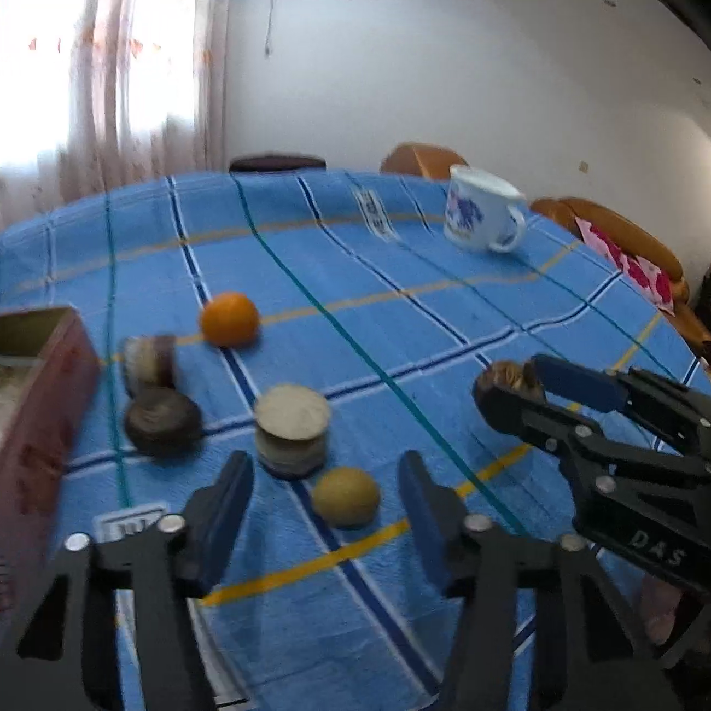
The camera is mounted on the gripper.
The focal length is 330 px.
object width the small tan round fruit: 2.8 cm
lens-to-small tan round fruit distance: 12.2 cm
